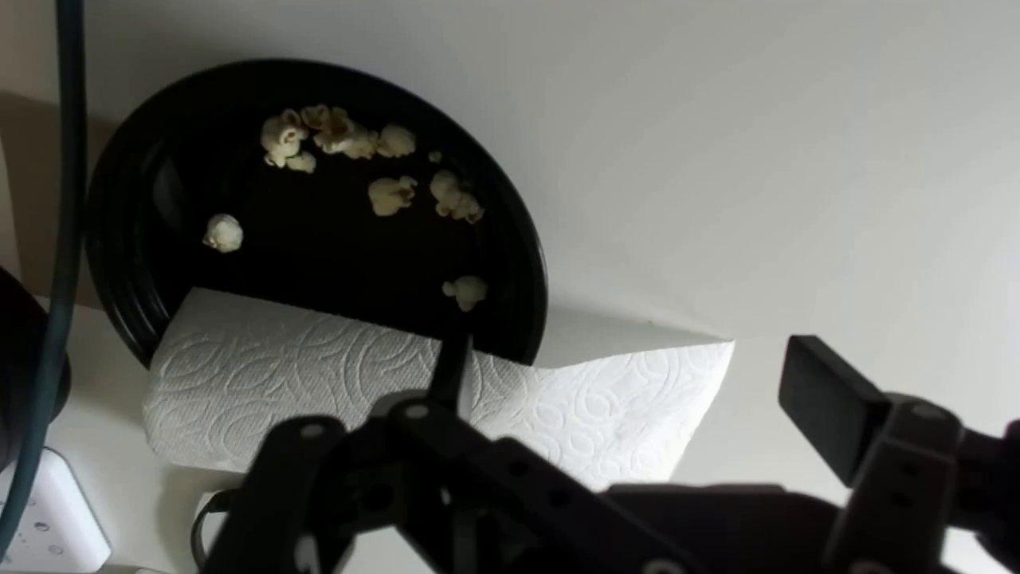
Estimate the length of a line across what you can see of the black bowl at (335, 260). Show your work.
Real size ≈ 16.4 cm
Edge pixels: (87, 213), (526, 211)
Size in pixels = sqrt((526 - 87)^2 + (213 - 211)^2) = 439 px
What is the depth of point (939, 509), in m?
0.080
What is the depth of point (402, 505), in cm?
10.8
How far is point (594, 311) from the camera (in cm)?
29.2
